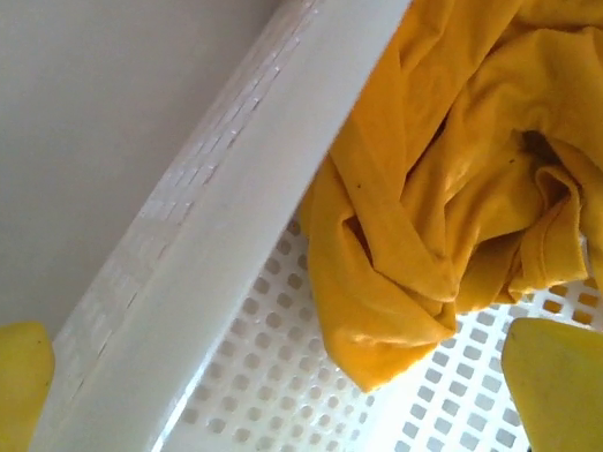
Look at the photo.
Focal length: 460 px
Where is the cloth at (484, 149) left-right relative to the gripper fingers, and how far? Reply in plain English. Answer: To line the gripper up with the cloth at (484, 149), it needs to move 95 millimetres to the right.
